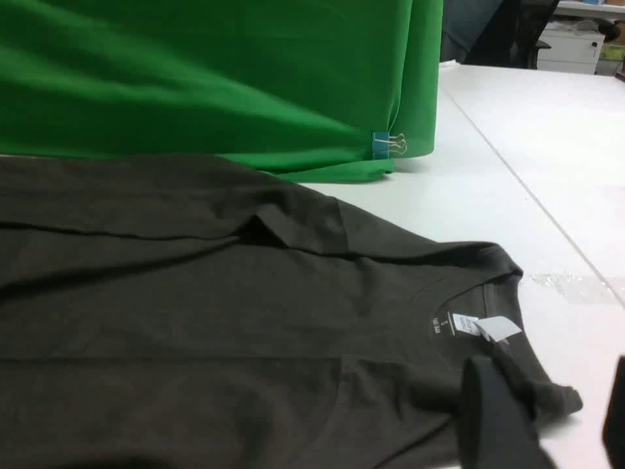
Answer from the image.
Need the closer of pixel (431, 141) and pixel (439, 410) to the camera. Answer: pixel (439, 410)
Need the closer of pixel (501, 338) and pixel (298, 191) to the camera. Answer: pixel (501, 338)
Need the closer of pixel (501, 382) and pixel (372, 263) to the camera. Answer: pixel (501, 382)
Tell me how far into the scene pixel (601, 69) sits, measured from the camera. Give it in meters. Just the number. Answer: 3.646
